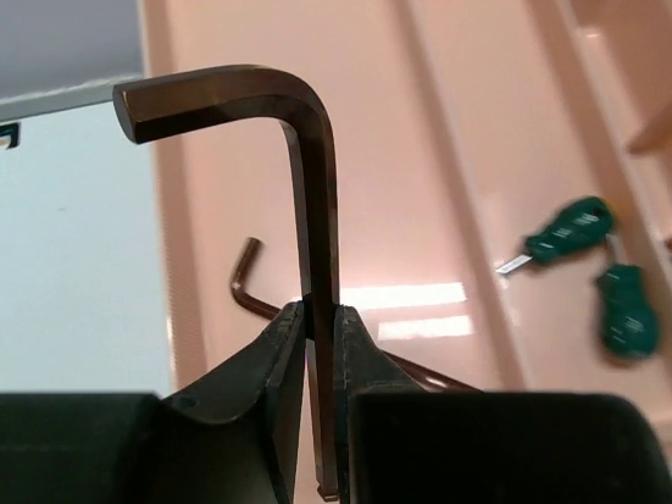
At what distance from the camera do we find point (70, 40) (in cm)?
51.7

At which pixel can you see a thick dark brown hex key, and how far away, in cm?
[314,186], 12.3 cm

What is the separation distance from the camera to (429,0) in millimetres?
387

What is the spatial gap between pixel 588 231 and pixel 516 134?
89 millimetres

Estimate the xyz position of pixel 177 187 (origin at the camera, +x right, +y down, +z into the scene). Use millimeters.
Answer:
(-96, -39, 290)

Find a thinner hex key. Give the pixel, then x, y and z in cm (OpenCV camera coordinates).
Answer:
(240, 291), at (-5.4, 2.2, 27.3)

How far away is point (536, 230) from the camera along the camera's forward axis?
1.062 ft

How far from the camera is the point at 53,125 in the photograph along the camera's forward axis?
56.7 cm

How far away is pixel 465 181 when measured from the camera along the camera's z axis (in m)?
0.263

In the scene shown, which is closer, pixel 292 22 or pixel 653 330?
pixel 653 330

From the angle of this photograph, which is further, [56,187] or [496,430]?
[56,187]

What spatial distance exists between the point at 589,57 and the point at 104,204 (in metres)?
0.537

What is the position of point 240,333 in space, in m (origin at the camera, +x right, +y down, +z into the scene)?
(-0.054, 0.046, 0.270)

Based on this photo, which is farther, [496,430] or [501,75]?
[501,75]

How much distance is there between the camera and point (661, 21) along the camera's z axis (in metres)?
0.429

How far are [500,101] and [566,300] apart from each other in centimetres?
15.2

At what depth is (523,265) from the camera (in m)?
0.324

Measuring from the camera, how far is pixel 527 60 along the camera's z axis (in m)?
0.361

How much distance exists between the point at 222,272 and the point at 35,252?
0.357m
